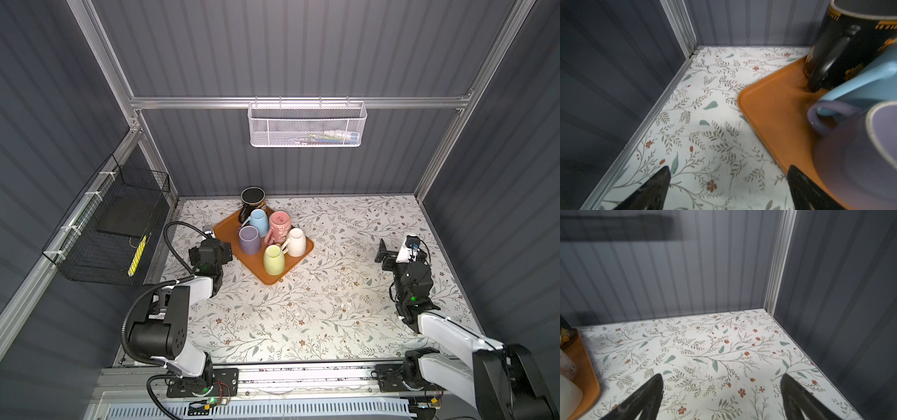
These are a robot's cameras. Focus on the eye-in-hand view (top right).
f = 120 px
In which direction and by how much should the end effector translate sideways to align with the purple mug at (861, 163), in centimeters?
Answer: 11.9 centimetres right
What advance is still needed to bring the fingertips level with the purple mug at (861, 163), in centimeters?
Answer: About 1.0 centimetres
